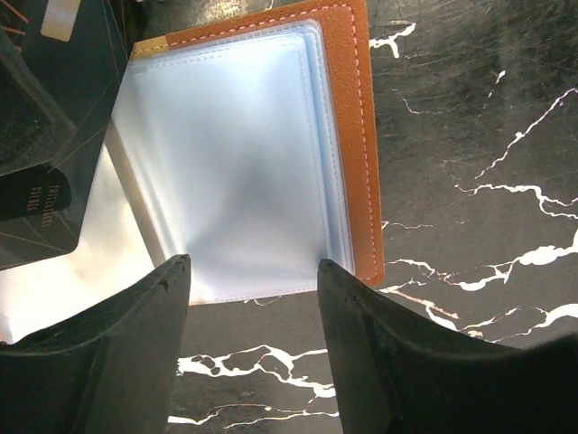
Prompt: Where does the card holder seen at (242,117) sit laterally compared with the fingertips? Tell me briefly.
Response: That's 0.3 centimetres left.

Prompt: Depth of the card holder seen at (242,117) from the viewer? Tell me briefly.
Response: Its depth is about 12.9 centimetres.

